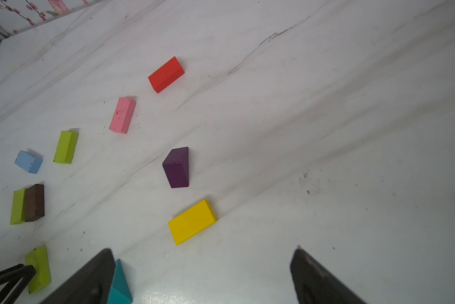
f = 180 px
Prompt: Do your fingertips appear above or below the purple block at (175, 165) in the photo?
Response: The fingertips appear below the purple block at (175, 165) in the photo.

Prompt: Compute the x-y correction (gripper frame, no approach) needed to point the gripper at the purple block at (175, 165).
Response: To line the gripper up with the purple block at (175, 165) in its own frame, it should move 1.3 inches left and 1.5 inches down.

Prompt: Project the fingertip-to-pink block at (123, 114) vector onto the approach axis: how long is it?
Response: Ignoring sideways offset, the pink block at (123, 114) is ahead of the fingertips along the approach axis by 10.2 inches.

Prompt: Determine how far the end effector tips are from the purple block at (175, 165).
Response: The purple block at (175, 165) is located 6.6 inches from the end effector's fingertips.

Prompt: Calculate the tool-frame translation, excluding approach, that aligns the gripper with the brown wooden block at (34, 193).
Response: Aligning the claw with the brown wooden block at (34, 193) in the gripper's frame takes 12.3 inches left and 5.1 inches down.

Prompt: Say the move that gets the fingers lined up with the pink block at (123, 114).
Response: To line the gripper up with the pink block at (123, 114), it should move 5.3 inches left and 0.1 inches up.

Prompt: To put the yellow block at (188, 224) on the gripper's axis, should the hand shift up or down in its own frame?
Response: For pointing at the yellow block at (188, 224), the required vertical shift in the gripper frame is down.

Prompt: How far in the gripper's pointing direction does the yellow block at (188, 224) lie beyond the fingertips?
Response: The gripper's remaining advance to be level with the yellow block at (188, 224) is 4.5 inches.

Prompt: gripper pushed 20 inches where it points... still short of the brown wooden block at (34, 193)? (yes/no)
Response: no

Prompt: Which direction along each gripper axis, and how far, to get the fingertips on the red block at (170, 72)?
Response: The three-part move needed to put the fingertips on the red block at (170, 72) is 1.9 inches left, 2.5 inches up and 11.1 inches forward.

